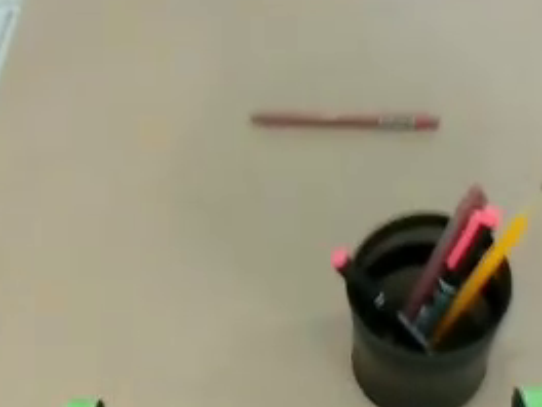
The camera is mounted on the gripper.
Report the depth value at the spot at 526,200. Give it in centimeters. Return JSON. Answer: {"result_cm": 49.7}
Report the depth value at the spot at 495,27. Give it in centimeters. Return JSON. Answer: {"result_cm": 59.8}
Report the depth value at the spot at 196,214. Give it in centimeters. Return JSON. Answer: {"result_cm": 52.6}
